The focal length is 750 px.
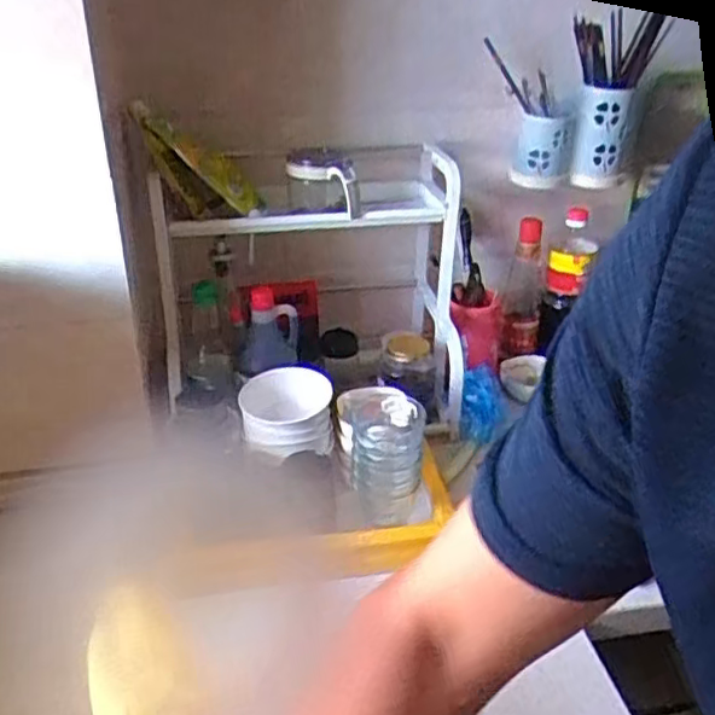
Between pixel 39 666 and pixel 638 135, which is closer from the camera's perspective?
pixel 39 666

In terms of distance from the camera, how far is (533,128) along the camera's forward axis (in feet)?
3.49

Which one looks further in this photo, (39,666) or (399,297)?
(399,297)

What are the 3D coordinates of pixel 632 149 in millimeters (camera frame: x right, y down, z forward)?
(417, -316, 1146)

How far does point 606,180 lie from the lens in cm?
111.4

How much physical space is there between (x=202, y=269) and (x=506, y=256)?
0.50 m

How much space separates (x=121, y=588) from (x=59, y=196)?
603mm

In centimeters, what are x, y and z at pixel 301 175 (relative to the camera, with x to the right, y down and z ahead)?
(-7.1, -23.1, 95.9)

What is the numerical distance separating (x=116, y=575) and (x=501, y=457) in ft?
2.00

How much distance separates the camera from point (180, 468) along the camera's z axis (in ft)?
2.81

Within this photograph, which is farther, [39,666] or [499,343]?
[499,343]

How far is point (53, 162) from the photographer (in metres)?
1.01

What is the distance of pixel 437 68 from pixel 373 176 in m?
0.19

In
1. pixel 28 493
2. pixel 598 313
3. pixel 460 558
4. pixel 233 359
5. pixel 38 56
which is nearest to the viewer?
pixel 598 313

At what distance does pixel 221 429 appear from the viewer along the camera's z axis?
891 millimetres

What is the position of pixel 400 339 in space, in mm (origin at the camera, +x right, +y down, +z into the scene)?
(62, -25, 1088)

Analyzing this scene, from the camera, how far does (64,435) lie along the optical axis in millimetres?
980

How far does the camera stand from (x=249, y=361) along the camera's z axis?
1033mm

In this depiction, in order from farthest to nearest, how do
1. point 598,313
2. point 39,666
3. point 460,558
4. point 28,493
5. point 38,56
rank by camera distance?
point 28,493 → point 39,666 → point 38,56 → point 460,558 → point 598,313

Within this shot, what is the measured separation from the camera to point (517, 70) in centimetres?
102.9

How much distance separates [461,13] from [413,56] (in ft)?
0.37

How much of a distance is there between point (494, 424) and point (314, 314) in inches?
12.62

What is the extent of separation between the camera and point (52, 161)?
1004 mm
